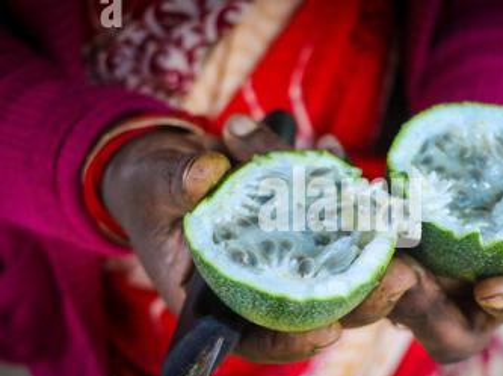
camera to the knife distance pls
Measure in inches.

16.4 inches

Range to the halved green fruit at (283,254) in inches?

16.7 inches

Let's figure out how wide the halved green fruit at (283,254) is. Measure in inches.

2.9 inches

